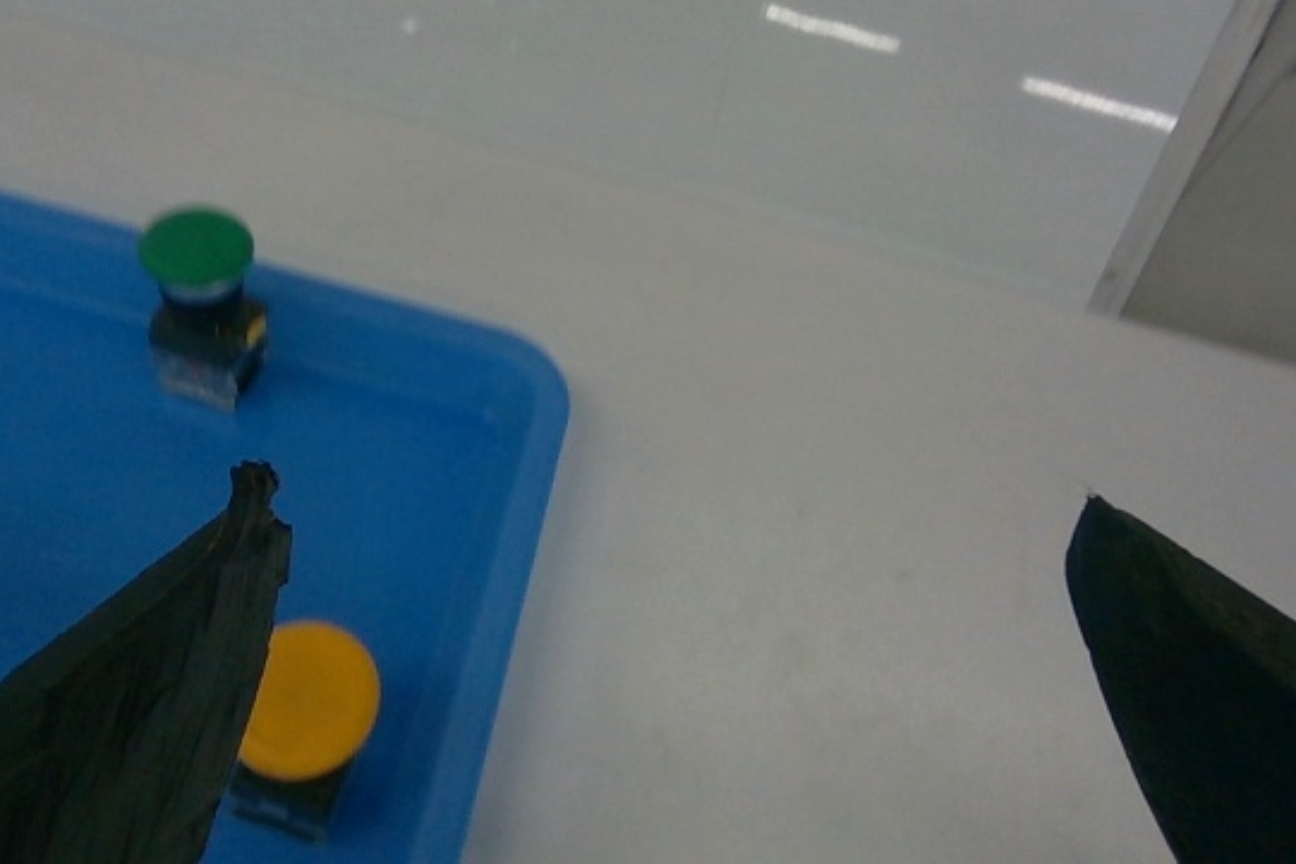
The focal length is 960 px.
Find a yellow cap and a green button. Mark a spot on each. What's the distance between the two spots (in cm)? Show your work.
Yellow cap: pixel (317, 697), depth ≈ 23.7 cm
Green button: pixel (195, 242), depth ≈ 32.9 cm
Difference in the image plane ≈ 13.7 cm
Depth difference = 32.9 - 23.7 = 9.2 cm
Total distance = sqrt(difference in the image plane^2 + depth difference^2) = sqrt(13.7^2 + 9.2^2) = 16.5 cm
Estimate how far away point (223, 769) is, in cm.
8.9
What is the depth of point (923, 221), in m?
0.543
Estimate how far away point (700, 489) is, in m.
0.398
